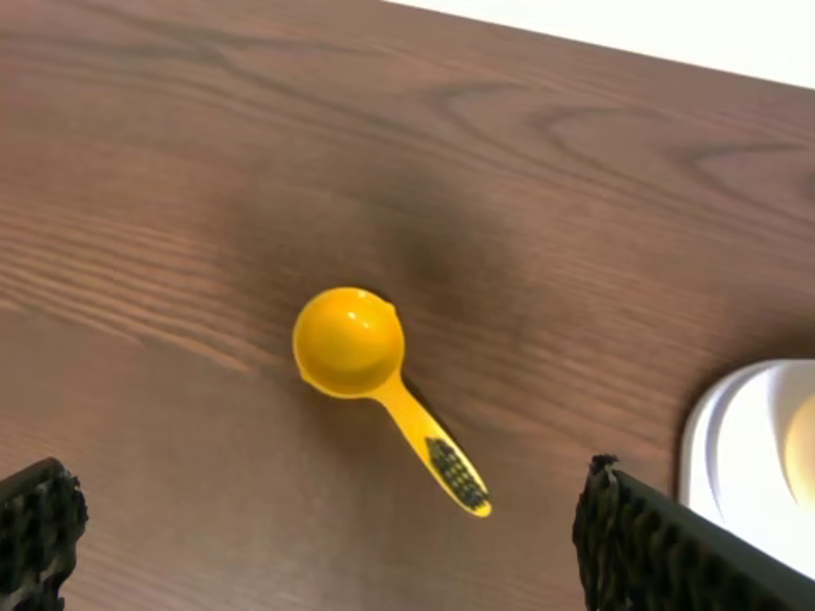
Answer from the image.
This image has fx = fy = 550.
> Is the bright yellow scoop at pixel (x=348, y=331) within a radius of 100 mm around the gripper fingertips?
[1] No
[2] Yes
1
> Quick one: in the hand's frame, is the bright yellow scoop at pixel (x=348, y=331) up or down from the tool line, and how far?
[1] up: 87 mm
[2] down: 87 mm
2
